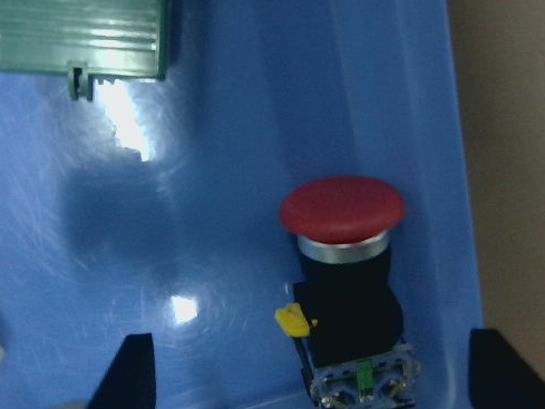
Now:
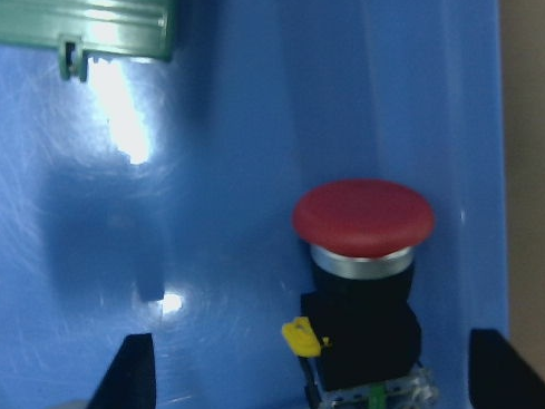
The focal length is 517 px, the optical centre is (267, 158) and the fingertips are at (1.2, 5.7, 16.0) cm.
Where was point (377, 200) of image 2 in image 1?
[354, 192]
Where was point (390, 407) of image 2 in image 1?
[377, 381]
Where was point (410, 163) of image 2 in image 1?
[382, 159]
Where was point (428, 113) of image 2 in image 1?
[394, 114]
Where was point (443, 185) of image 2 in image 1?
[412, 178]
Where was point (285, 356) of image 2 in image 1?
[283, 342]
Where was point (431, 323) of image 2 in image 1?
[413, 304]
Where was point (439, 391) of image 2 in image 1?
[421, 366]
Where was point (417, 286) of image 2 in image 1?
[395, 269]
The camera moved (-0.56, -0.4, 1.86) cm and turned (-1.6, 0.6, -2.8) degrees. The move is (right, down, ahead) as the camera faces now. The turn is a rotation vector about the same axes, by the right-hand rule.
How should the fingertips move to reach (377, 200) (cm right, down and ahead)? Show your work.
Match in image 1: (354, 192)
Lens distortion: small
With the camera's turn undone = (354, 192) rotated by (1.6, -0.6, 2.8) degrees = (347, 182)
Disparity in x = 347 − 377 = -30 px
Pixels from centre = 347 − 267 = 80 px
Depth = (focal length × move right − pixels from centre × move ahead) ÷ disparity = (517 × (-0.56) − 80 × 1.86) ÷ (-30) = (-289.52 − 148.8) ÷ (-30) = -438.32 ÷ (-30) = 14.6 cm
Right of the camera = (x − centre x) × depth ÷ focal length = (377 − 267) × 14.6 ÷ 517 = 3.1 cm
Down from the camera = (y − centre y) × depth ÷ focal length = (200 − 158) × 14.6 ÷ 517 = 1.2 cm
From the fingertips = (right, down, depth) − fingertips = (3.1, 1.2, 14.6) − (1.2, 5.7, 16.0) = (1.9, -4.5, -1.4) cm
If I closed now, would that point be between the fingertips? no
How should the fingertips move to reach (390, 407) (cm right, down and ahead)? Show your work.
Match in image 1: (377, 381)
Lens distortion: small
With the camera's turn undone = (377, 381) rotated by (1.6, -0.6, 2.8) degrees = (360, 369)
Disparity in y = 369 − 407 = -38 px
Pixels from centre = 369 − 158 = 211 px
Depth = (focal length × move down − pixels from centre × move ahead) ÷ disparity = (517 × (-0.4) − 211 × 1.86) ÷ (-38) = (-206.8 − 392.46) ÷ (-38) = -599.26 ÷ (-38) = 15.8 cm
Right of the camera = (x − centre x) × depth ÷ focal length = (390 − 267) × 15.8 ÷ 517 = 3.8 cm
Down from the camera = (y − centre y) × depth ÷ focal length = (407 − 158) × 15.8 ÷ 517 = 7.6 cm
From the fingertips = (right, down, depth) − fingertips = (3.8, 7.6, 15.8) − (1.2, 5.7, 16.0) = (2.6, 1.9, -0.2) cm
If I closed now, would that point be between the fingertips? no
